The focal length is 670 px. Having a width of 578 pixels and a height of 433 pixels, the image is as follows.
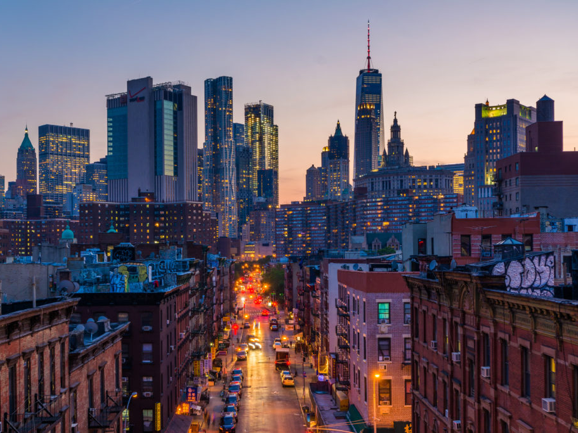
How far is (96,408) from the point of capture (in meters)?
35.5

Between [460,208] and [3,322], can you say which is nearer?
[3,322]

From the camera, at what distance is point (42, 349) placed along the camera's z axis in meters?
27.2

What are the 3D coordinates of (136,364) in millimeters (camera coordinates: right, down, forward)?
(-12461, 12154, 54917)

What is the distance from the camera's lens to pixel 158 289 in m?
57.5

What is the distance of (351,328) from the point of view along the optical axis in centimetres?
6204

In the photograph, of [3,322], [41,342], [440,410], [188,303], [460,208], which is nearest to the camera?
[3,322]

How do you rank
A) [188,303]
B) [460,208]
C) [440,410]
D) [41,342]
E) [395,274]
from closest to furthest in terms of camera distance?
1. [41,342]
2. [440,410]
3. [395,274]
4. [460,208]
5. [188,303]

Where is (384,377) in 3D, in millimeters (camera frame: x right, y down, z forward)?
(7375, 12486, 51913)

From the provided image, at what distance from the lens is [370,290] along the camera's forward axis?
2101 inches

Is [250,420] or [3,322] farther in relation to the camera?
[250,420]

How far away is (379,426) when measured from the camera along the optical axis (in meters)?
50.4

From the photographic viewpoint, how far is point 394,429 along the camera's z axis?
4991 cm

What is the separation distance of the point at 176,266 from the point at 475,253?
1365 inches

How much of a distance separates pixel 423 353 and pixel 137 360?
81.6 ft

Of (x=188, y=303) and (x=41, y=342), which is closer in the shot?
(x=41, y=342)

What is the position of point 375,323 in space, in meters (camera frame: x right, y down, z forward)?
(6.86, 8.47, 53.23)

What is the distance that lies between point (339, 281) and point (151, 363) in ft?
76.1

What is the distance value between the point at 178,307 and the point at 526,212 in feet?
137

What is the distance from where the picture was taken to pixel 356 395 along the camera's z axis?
5851 cm

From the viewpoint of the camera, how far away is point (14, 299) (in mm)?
36081

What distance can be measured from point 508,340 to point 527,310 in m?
2.83

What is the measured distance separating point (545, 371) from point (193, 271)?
5789 centimetres
